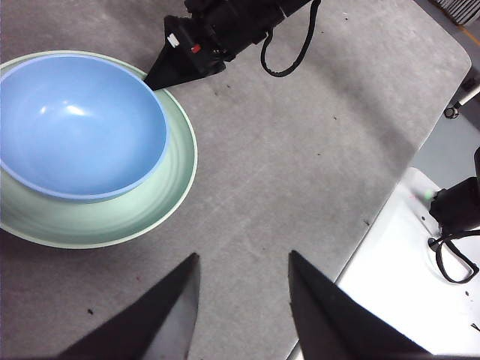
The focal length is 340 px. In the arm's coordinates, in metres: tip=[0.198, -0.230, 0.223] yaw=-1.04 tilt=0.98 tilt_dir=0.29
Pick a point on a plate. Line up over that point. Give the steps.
Plate: pixel (40, 219)
Where the gripper would land: (166, 343)
Gap right in the picture ≈ -0.113 m
Gap up in the picture ≈ 0.082 m
Picture right, in the arm's axes = (cos(yaw), sin(yaw)) = (cos(-1.04), sin(-1.04)) = (0.506, -0.862)
Picture up, in the arm's axes = (-sin(yaw), cos(yaw)) = (0.862, 0.506)
Move = gap right × picture right + gap up × picture up = -0.113 × (0.506, -0.862) + 0.082 × (0.862, 0.506) = (0.014, 0.139) m
Target = tip + move = (0.198, -0.230) + (0.014, 0.139) = (0.212, -0.091) m
Length of the move = √(0.014² + 0.139²) = 0.140 m
Lined up before the move (within 0.02 m)? 0.140 ≥ 0.02, so no
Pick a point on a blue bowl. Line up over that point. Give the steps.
Blue bowl: pixel (84, 130)
Where the gripper would land: (166, 343)
Gap right in the picture ≈ -0.103 m
Gap up in the picture ≈ 0.175 m
Picture right, in the arm's axes = (cos(yaw), sin(yaw)) = (cos(-1.04), sin(-1.04)) = (0.506, -0.862)
Picture up, in the arm's axes = (-sin(yaw), cos(yaw)) = (0.862, 0.506)
Move = gap right × picture right + gap up × picture up = -0.103 × (0.506, -0.862) + 0.175 × (0.862, 0.506) = (0.099, 0.177) m
Target = tip + move = (0.198, -0.230) + (0.099, 0.177) = (0.297, -0.053) m
Length of the move = √(0.099² + 0.177²) = 0.203 m
Lined up before the move (within 0.02 m)? 0.203 ≥ 0.02, so no
